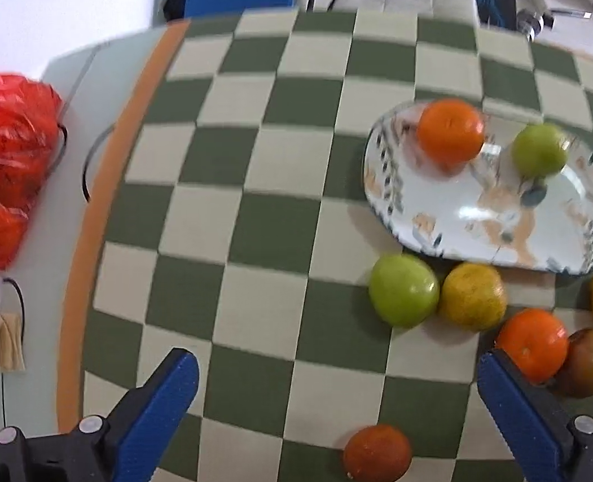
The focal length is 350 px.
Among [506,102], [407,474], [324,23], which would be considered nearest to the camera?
[407,474]

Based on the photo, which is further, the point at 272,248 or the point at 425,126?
the point at 272,248

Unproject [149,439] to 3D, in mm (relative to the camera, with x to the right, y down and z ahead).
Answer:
(-41, 52, 75)

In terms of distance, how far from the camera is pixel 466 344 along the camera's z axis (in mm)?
264

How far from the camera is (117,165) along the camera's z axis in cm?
37.7

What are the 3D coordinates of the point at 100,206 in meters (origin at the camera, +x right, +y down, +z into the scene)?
(-0.236, -0.042, 0.366)

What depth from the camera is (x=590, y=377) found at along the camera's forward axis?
7.42 inches

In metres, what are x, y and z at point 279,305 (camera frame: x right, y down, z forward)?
(-0.016, 0.056, 0.302)

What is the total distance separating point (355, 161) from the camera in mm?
325

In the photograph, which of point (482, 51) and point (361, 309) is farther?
point (482, 51)

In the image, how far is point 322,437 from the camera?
266 millimetres

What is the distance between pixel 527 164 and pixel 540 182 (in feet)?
0.138

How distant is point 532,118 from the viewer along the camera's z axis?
306 millimetres

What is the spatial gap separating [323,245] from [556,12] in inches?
80.25

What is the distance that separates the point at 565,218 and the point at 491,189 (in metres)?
0.087

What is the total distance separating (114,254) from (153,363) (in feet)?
0.412

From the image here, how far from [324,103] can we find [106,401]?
1.309ft

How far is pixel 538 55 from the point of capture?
12.83 inches

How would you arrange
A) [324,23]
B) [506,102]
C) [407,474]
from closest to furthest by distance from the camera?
[407,474] < [506,102] < [324,23]

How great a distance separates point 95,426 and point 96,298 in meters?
0.321

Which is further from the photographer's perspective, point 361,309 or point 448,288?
point 361,309

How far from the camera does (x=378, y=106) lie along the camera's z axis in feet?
1.106

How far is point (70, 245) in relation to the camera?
0.365m
